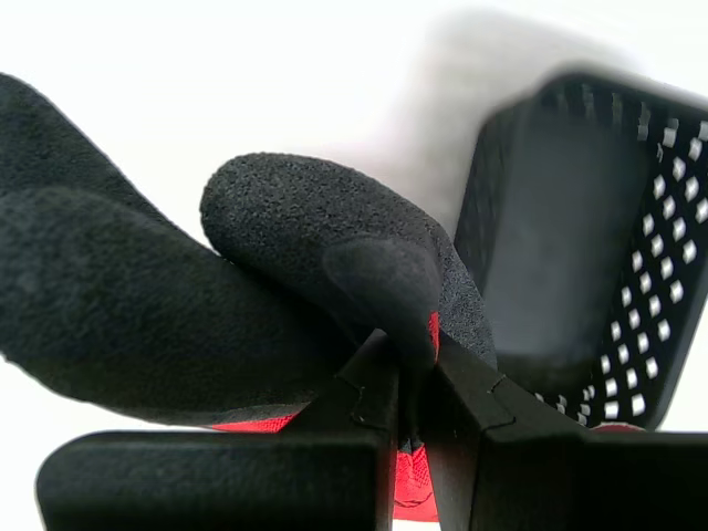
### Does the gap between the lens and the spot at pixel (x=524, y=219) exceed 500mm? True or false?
false

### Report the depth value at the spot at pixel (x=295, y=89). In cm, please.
24.0cm

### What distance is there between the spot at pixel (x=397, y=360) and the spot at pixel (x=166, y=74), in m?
0.220m

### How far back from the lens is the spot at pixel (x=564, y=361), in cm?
29.1cm

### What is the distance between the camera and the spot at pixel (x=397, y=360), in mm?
83mm

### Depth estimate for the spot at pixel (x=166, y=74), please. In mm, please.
229mm

